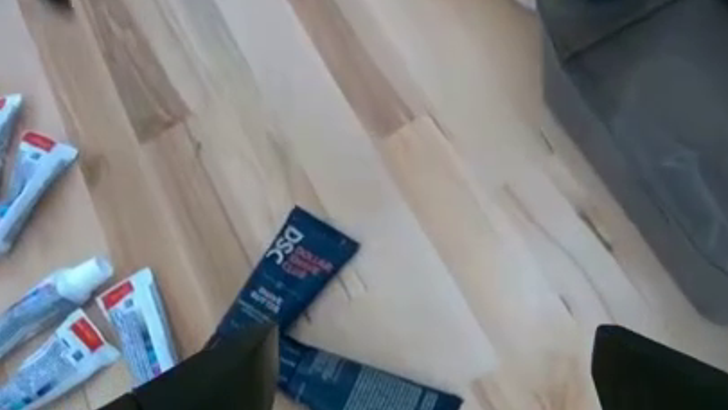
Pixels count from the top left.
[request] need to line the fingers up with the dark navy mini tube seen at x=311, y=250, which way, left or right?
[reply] left
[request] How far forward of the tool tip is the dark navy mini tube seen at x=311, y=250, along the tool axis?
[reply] 21.6 cm
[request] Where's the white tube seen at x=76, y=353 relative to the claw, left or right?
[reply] left
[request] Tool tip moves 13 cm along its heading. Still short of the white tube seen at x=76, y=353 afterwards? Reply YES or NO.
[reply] YES
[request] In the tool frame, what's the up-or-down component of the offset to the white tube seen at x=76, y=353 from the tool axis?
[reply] 12.0 cm down
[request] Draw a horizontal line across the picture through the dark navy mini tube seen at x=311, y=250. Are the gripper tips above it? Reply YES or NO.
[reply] NO
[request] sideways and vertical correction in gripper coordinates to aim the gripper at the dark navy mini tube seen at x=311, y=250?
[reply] 5.1 cm left, 6.3 cm down
